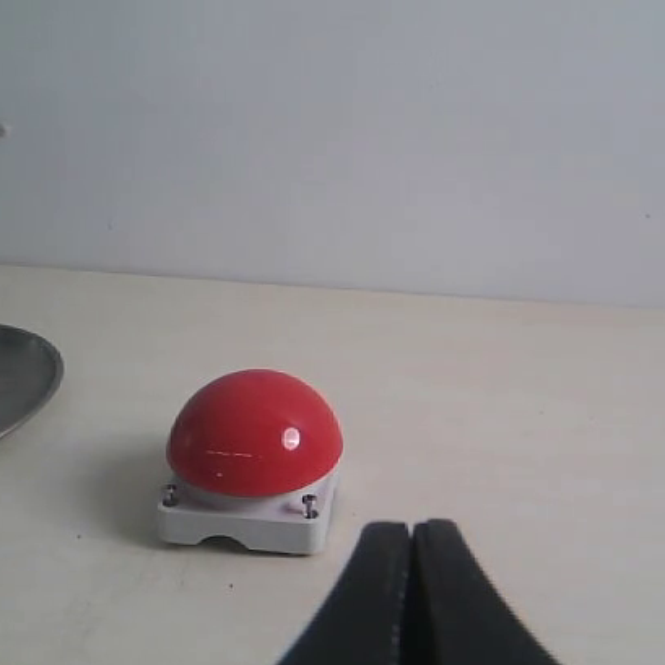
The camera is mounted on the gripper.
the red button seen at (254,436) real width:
85 mm
